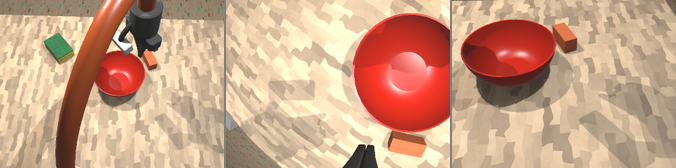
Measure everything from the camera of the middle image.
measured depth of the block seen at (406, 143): 23.9 centimetres
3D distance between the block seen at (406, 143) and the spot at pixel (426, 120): 6.3 centimetres
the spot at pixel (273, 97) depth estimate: 34.6 centimetres
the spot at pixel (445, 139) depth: 24.4 centimetres
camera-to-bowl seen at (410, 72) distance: 24.6 centimetres
